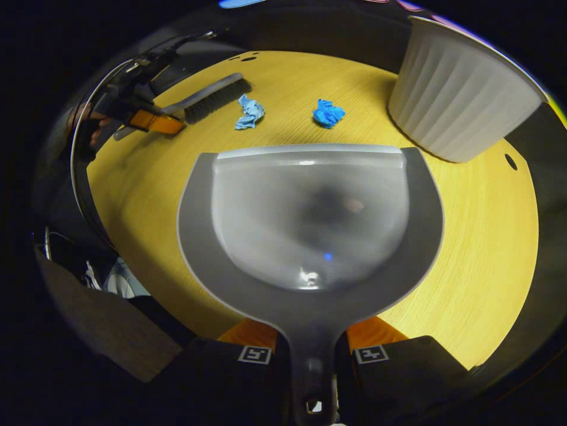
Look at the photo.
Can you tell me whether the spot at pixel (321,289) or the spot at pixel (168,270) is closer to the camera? spot at pixel (321,289)
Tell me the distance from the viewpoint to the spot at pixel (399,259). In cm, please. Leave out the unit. 12.7
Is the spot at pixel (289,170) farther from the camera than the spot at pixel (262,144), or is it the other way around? spot at pixel (262,144)
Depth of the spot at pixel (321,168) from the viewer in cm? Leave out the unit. 17.0
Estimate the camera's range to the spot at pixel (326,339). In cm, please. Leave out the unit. 8.5
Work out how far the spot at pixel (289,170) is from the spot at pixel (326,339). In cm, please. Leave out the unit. 15.9
